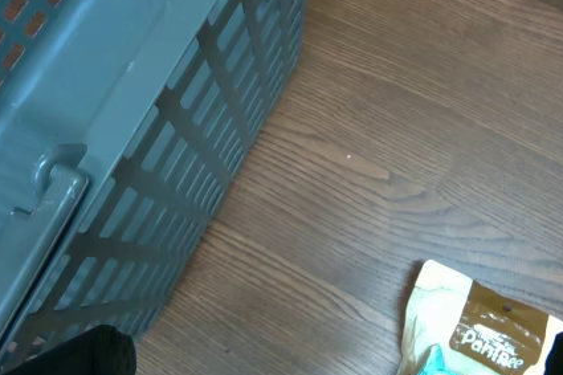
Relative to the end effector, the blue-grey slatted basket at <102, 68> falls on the left.
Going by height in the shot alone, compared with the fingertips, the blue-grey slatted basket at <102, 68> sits higher.
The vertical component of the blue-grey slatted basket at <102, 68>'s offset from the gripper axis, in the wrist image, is 3 millimeters up.
